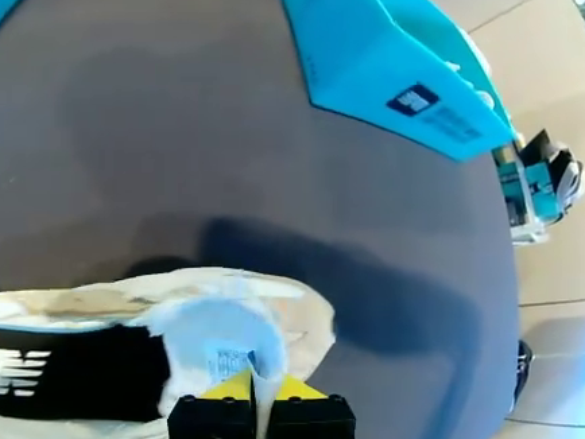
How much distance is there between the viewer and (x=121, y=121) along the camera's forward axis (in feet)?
0.650

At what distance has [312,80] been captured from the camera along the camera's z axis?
305mm

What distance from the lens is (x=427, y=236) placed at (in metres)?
0.362

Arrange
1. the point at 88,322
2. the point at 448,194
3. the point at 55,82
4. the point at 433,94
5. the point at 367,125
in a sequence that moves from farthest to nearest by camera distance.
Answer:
the point at 448,194, the point at 367,125, the point at 433,94, the point at 55,82, the point at 88,322

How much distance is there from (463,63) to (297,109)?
0.447 metres

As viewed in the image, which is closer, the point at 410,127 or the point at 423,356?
the point at 423,356

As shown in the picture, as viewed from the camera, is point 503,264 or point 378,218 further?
point 503,264

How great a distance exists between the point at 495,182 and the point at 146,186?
0.787 m

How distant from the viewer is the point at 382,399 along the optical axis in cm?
25.8

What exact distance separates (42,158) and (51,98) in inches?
2.49

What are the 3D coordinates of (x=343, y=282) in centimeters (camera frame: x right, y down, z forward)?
(4.9, 5.9, 26.6)

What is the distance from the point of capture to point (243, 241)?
8.87 inches

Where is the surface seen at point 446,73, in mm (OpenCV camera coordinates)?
(169, -164, 246)

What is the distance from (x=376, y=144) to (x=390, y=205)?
0.269 feet

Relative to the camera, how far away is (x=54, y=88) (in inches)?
6.71

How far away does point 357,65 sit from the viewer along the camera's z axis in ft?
0.814

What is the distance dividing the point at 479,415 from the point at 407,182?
1.595 feet

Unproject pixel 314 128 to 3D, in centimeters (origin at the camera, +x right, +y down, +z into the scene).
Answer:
(2.6, -10.0, 30.1)

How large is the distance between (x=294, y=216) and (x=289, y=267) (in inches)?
1.85

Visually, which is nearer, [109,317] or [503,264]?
[109,317]

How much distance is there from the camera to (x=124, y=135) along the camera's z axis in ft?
0.646

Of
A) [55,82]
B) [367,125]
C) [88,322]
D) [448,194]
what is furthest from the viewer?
[448,194]

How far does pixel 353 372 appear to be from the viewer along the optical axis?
0.813 ft
